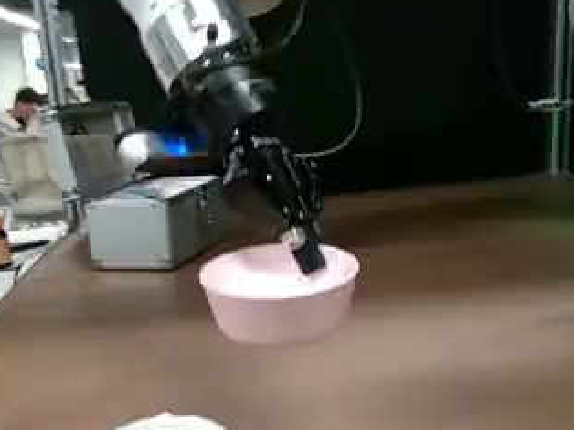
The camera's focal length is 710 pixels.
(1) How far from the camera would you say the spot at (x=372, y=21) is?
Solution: 66.1 inches
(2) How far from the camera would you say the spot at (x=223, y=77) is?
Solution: 23.4 inches
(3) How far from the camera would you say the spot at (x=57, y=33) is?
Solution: 60.9 inches
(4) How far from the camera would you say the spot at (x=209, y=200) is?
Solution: 51.2 inches
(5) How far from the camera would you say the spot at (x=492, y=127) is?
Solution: 69.6 inches
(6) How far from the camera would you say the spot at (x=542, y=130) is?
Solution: 70.3 inches
